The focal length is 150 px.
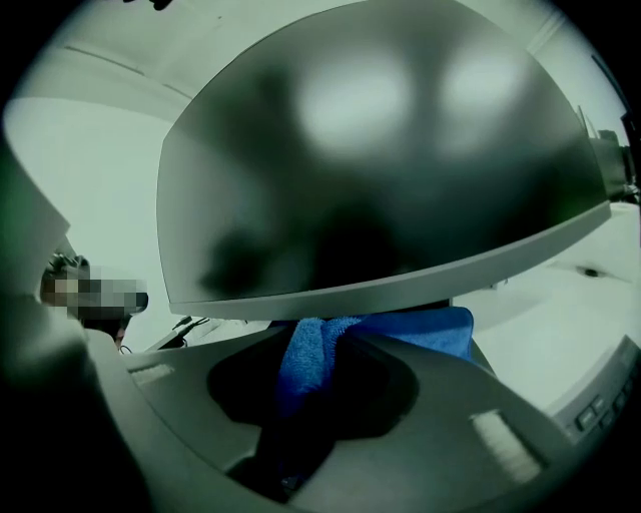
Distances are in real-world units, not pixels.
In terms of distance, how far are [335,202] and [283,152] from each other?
0.05 metres

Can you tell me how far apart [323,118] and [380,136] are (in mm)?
41

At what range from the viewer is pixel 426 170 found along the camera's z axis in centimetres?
6.5

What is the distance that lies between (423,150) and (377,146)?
26 millimetres

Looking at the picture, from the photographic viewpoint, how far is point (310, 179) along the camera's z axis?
0.08m

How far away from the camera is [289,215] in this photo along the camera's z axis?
3.60 inches

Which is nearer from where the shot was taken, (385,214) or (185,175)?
(385,214)

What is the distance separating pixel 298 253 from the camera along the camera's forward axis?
0.315 feet

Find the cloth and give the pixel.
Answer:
[310,357]

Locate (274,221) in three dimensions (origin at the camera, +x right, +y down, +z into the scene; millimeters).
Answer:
(-29, -20, 96)

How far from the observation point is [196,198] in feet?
0.38

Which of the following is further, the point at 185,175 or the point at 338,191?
the point at 185,175

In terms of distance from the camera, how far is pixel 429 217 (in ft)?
0.23

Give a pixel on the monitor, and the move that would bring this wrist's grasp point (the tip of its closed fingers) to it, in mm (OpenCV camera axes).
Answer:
(380, 160), offset (40, -103, -36)

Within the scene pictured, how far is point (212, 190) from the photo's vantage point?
108mm

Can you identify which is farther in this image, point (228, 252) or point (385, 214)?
point (228, 252)

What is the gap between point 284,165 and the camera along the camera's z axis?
8.6 cm

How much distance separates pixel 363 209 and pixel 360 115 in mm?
66

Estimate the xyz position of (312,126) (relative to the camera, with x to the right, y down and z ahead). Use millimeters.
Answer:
(-4, -77, 77)
